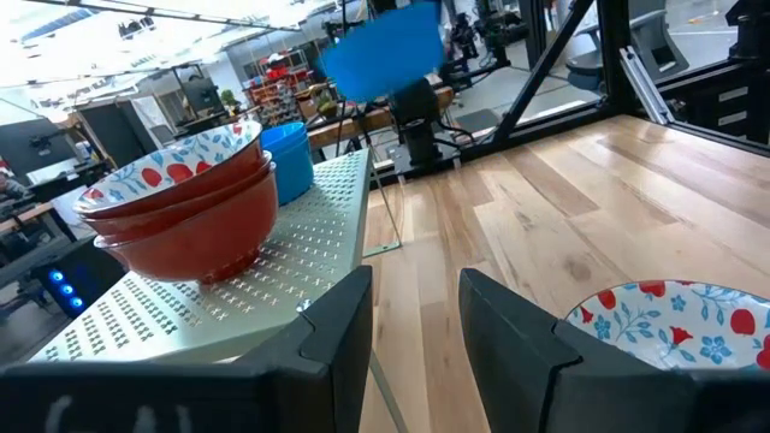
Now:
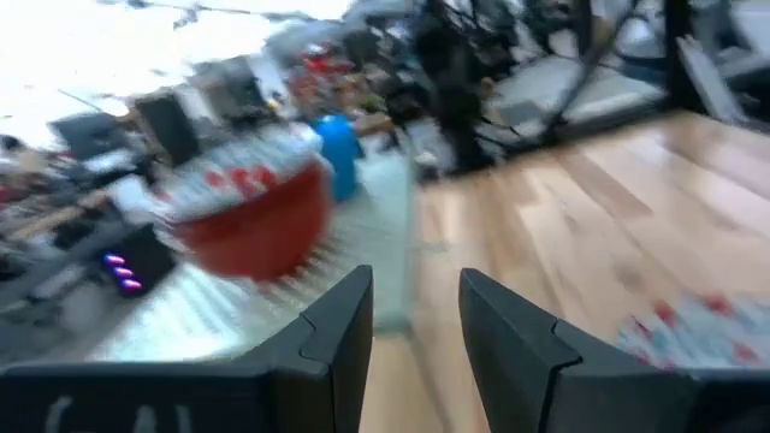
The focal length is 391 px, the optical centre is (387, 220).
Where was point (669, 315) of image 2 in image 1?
[611, 302]
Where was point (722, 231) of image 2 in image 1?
[660, 224]
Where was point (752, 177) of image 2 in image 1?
[685, 174]
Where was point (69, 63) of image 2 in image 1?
[3, 66]
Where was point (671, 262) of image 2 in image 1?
[616, 254]
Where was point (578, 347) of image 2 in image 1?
on the gripper
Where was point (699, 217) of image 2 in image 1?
[640, 211]
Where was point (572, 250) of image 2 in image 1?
[524, 247]
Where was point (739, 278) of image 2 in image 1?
[675, 266]
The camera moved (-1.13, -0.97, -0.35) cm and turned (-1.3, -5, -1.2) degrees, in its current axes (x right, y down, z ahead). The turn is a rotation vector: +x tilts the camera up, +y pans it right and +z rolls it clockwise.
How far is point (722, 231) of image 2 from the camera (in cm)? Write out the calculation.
Match in image 1: (660, 224)
Lens distortion: small
With the camera's turn undone = (660, 224) rotated by (1.3, 5, 1.2) degrees = (714, 222)
Shift in y = 222 - 231 = -9 px, too small to triangulate
Depth by eye ≈ 37.4 cm
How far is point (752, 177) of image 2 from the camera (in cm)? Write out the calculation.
Match in image 1: (685, 174)
Lens distortion: small
With the camera's turn undone = (685, 174) rotated by (1.3, 5, 1.2) degrees = (745, 168)
Shift in y = 168 - 177 = -9 px, too small to triangulate
Depth by eye ≈ 43.8 cm
